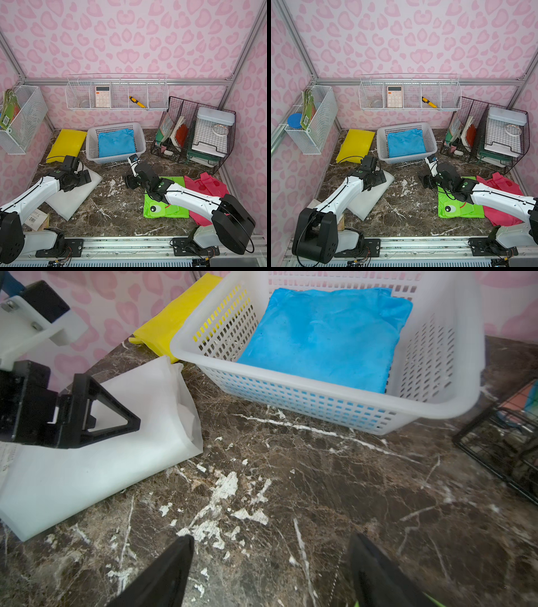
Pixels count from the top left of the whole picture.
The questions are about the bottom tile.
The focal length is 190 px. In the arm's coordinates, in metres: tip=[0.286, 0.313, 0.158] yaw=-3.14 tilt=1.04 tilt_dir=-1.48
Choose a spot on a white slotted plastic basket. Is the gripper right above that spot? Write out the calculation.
White slotted plastic basket: pixel (465, 358)
Spot straight below the gripper: (286, 559)
Gap right in the image ~ 0.185 m
Gap up in the image ~ 0.152 m
Image right, in the arm's axes = (cos(yaw), sin(yaw)) = (cos(-3.14), sin(-3.14)) = (-1.000, -0.002)
Image up, in the arm's axes = (-sin(yaw), cos(yaw)) = (0.002, -1.000)
Move = gap right * image right + gap up * image up = 0.185 * (-1.000, -0.002) + 0.152 * (0.002, -1.000) = (-0.185, -0.152) m
New position = tip + move = (0.286, 0.313) + (-0.185, -0.152) = (0.101, 0.161) m
Length of the move = sqrt((-0.185)**2 + (-0.152)**2) = 0.239 m
Lined up (within 0.02 m)? 0.239 >= 0.02, so no
